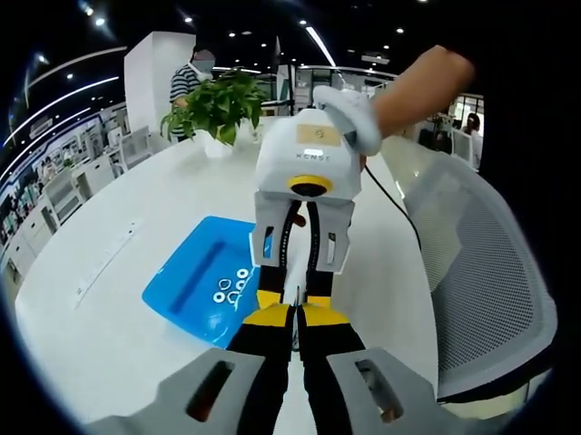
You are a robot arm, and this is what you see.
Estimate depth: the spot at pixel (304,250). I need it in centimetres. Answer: 29.8 cm
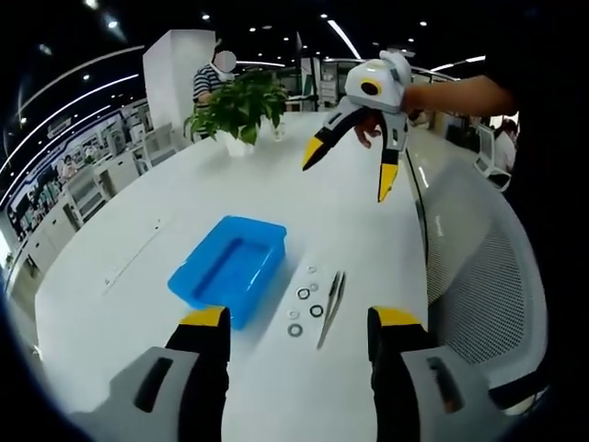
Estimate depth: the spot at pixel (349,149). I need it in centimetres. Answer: 71.2 cm
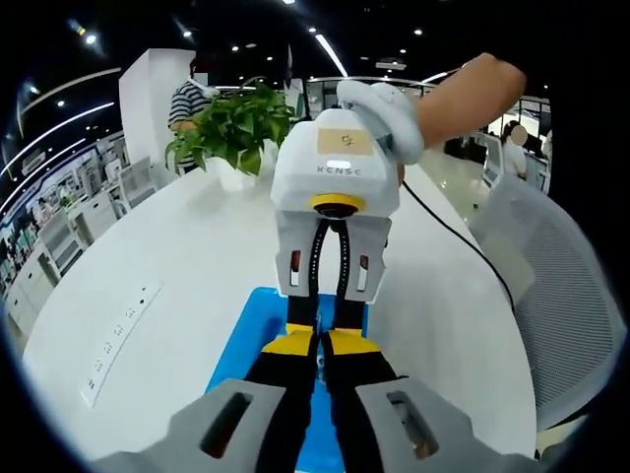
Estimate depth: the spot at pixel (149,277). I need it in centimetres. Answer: 30.1 cm
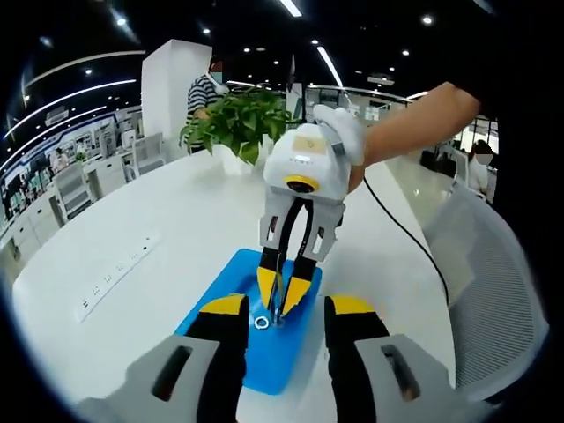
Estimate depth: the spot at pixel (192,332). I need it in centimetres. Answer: 6.1 cm
